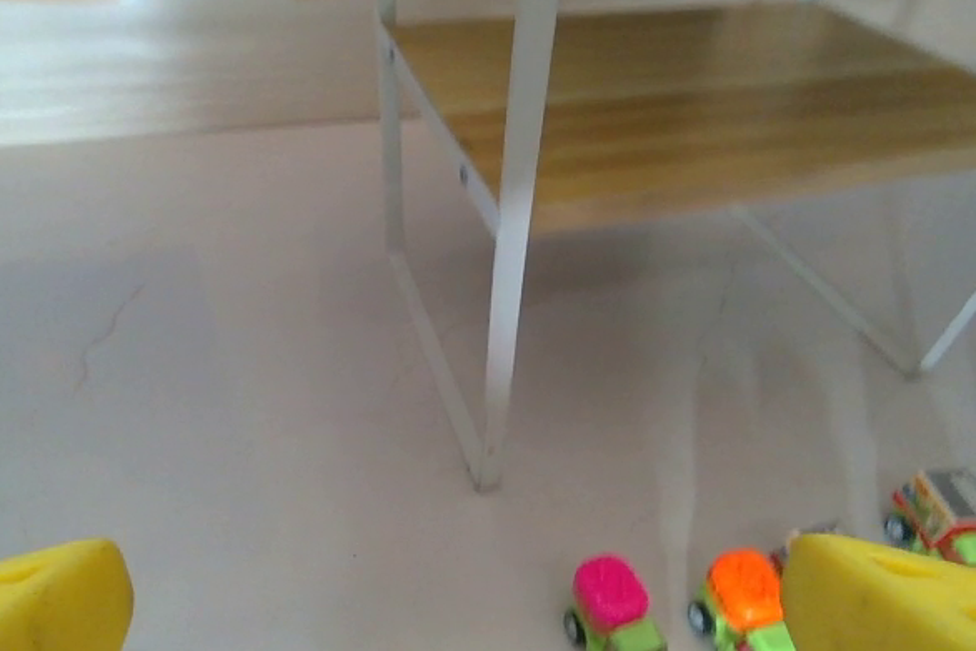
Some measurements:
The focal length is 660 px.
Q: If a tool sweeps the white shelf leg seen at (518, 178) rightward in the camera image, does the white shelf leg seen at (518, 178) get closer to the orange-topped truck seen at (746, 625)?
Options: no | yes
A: yes
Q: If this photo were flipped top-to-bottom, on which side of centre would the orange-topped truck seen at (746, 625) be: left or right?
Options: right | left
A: right
